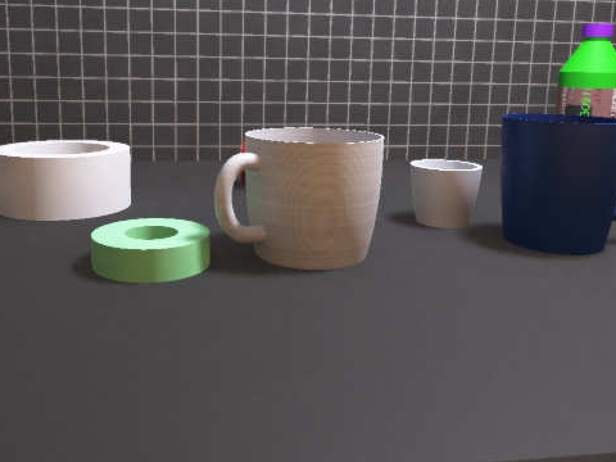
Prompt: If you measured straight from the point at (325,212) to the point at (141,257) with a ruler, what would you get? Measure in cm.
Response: 11 centimeters.

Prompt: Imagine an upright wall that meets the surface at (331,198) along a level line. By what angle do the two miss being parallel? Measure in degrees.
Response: 3 degrees.

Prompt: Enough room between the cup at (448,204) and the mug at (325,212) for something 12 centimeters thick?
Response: No.

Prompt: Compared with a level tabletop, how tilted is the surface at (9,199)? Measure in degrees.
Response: 90 degrees.

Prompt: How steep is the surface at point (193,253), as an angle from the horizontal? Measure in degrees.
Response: 90 degrees.

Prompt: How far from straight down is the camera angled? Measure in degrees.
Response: 75 degrees.

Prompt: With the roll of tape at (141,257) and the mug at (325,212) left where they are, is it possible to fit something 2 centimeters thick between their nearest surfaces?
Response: No.

